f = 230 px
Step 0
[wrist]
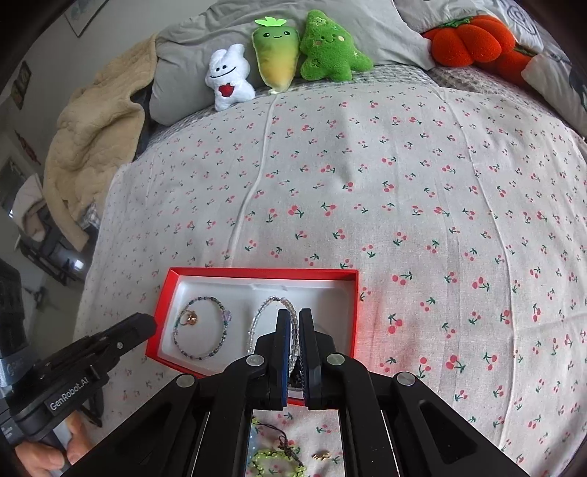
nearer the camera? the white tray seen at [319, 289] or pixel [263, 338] Pixel [263, 338]
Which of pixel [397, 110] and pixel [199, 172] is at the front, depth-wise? Pixel [397, 110]
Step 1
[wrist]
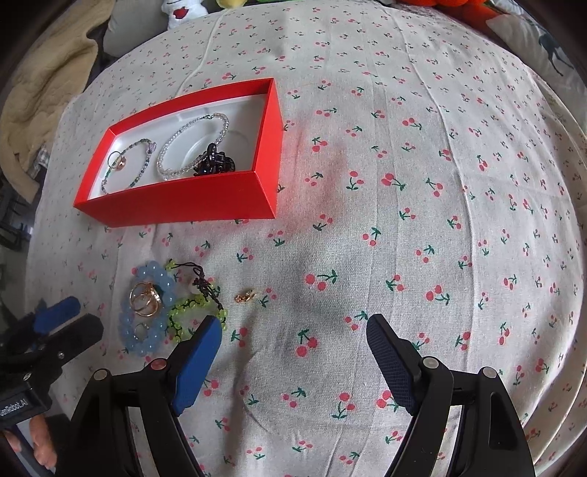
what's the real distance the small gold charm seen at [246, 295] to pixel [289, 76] Approx. 215 millimetres
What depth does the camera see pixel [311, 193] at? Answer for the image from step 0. Approx. 244 millimetres
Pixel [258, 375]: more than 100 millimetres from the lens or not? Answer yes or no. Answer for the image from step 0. No
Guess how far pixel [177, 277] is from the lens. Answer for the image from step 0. Approx. 206 millimetres
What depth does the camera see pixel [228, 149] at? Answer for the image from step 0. Approx. 334 millimetres
